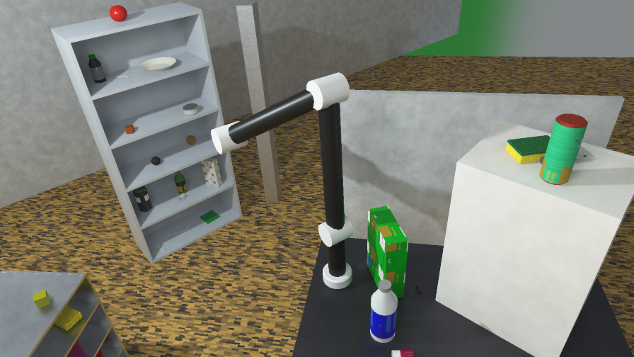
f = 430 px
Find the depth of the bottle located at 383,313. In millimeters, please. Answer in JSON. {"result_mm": 1032}
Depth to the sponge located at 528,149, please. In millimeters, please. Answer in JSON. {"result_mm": 917}
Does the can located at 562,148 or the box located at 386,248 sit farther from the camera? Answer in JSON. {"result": "box"}
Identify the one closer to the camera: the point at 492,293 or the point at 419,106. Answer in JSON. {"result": "point at 492,293"}
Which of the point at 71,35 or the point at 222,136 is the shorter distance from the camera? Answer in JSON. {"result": "point at 222,136"}
